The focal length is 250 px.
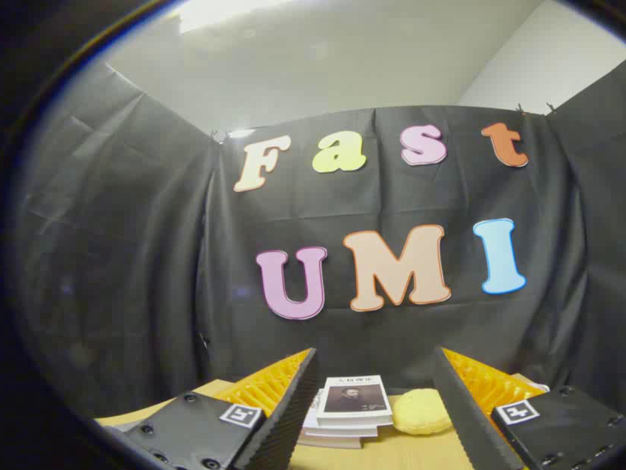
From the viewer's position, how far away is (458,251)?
2.515 ft

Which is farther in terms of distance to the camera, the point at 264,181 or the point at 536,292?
the point at 264,181

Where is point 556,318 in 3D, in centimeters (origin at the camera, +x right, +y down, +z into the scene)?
(88.4, 35.1, 52.7)

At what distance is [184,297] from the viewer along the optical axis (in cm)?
97.0

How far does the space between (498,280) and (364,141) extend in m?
0.88

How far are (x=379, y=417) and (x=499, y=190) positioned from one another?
1.00 meters

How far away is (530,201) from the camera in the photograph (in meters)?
0.71

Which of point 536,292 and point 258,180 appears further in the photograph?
point 258,180

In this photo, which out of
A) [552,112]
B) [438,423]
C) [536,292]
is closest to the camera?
[438,423]

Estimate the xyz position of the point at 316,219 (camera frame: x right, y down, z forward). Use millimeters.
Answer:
(13, -72, 988)

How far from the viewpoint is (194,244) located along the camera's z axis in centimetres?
108.9

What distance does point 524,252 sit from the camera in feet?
2.19

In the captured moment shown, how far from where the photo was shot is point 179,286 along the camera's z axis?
97.2cm

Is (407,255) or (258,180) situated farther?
(258,180)

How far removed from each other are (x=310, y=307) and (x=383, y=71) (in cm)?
223.5

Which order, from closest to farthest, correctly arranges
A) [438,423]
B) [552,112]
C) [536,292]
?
[438,423]
[536,292]
[552,112]

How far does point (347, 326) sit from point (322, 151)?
864mm

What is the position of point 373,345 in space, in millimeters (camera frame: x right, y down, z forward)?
(196, 448, 772)

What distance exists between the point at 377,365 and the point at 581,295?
898 millimetres

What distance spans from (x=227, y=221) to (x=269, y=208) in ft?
0.72

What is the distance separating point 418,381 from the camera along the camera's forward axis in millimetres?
667

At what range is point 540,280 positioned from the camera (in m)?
0.60

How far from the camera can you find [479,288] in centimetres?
69.6
